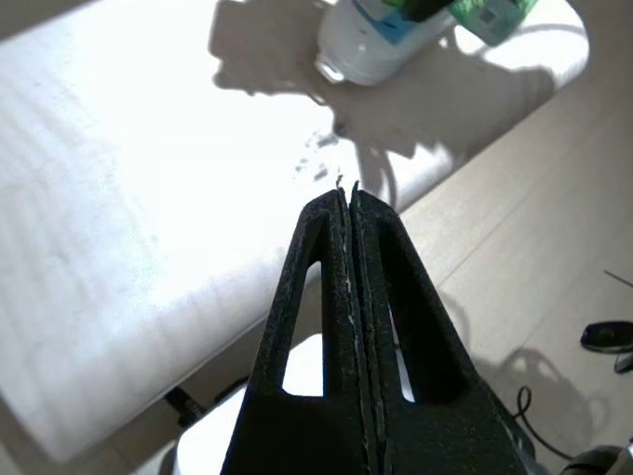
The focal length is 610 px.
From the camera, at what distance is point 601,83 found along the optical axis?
1496 millimetres

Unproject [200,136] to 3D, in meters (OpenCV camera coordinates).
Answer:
(-0.069, -0.059, 0.355)

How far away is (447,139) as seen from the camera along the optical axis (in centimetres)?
40.6

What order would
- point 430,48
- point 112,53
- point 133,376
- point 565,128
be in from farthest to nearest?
point 565,128
point 430,48
point 112,53
point 133,376

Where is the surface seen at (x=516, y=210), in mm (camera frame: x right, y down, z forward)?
(420, -56, 1311)

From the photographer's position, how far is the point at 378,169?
0.38 m

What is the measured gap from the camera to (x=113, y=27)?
36.5cm

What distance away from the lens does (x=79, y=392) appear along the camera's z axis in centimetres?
29.6

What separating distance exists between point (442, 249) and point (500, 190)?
206mm

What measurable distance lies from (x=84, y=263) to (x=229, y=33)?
174 millimetres

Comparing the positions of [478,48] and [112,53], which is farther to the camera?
[478,48]

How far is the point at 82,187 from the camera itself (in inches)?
12.81

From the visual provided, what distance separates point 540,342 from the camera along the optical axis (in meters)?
1.23

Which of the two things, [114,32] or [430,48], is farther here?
[430,48]

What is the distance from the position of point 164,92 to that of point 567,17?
1.024 ft

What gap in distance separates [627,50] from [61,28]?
1.56 metres

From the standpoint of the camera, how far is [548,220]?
1.33 meters

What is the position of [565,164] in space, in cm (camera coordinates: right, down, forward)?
(55.5, -16.4, 138.9)

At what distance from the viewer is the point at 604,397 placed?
4.034ft

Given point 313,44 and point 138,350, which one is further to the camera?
point 313,44

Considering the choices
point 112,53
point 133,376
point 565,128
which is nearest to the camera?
point 133,376

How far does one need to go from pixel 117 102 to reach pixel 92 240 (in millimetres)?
86

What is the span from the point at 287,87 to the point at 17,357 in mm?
220
